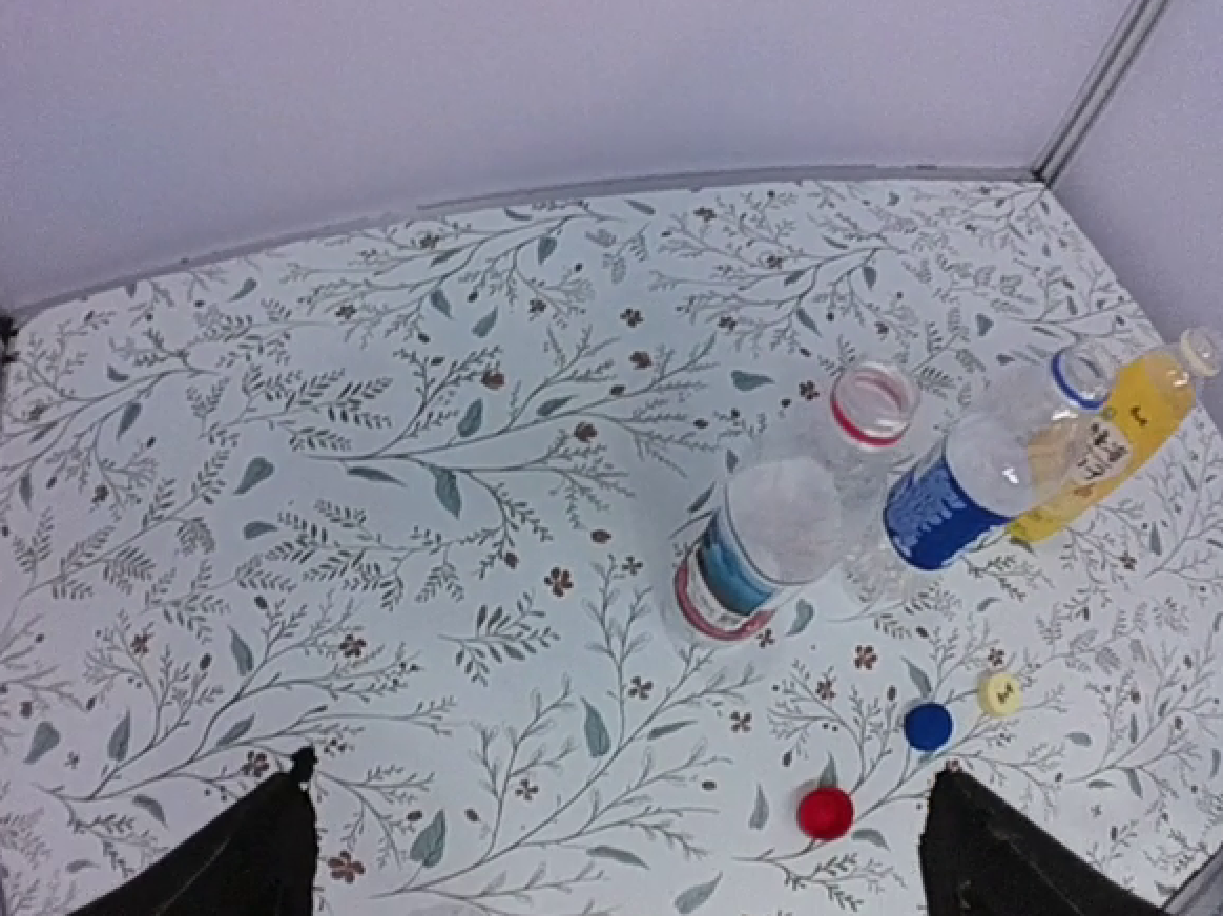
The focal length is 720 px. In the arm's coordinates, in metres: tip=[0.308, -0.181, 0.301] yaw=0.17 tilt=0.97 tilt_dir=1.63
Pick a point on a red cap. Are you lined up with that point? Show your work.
Red cap: pixel (826, 809)
Going straight down, the gripper lands at: (532, 828)
Error right in the image ≈ 0.165 m
Error up in the image ≈ 0.006 m
Image right, in the arm's axes = (cos(yaw), sin(yaw)) = (cos(0.17), sin(0.17)) = (0.986, 0.169)
Image up, in the arm's axes = (-sin(yaw), cos(yaw)) = (-0.169, 0.986)
Move = error right × image right + error up × image up = 0.165 × (0.986, 0.169) + 0.006 × (-0.169, 0.986) = (0.162, 0.034) m
Goal = tip + move = (0.308, -0.181) + (0.162, 0.034) = (0.470, -0.147) m
Length of the move = √(0.162² + 0.034²) = 0.166 m
Lined up (within 0.02 m)? 0.166 ≥ 0.02, so no
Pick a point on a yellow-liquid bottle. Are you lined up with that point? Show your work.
Yellow-liquid bottle: pixel (1154, 396)
Going straight down, the gripper lands at: (532, 828)
Error right in the image ≈ 0.347 m
Error up in the image ≈ 0.204 m
Image right, in the arm's axes = (cos(yaw), sin(yaw)) = (cos(0.17), sin(0.17)) = (0.986, 0.169)
Image up, in the arm's axes = (-sin(yaw), cos(yaw)) = (-0.169, 0.986)
Move = error right × image right + error up × image up = 0.347 × (0.986, 0.169) + 0.204 × (-0.169, 0.986) = (0.308, 0.260) m
Goal = tip + move = (0.308, -0.181) + (0.308, 0.260) = (0.616, 0.079) m
Length of the move = √(0.308² + 0.260²) = 0.403 m
Lined up (within 0.02 m)? 0.403 ≥ 0.02, so no
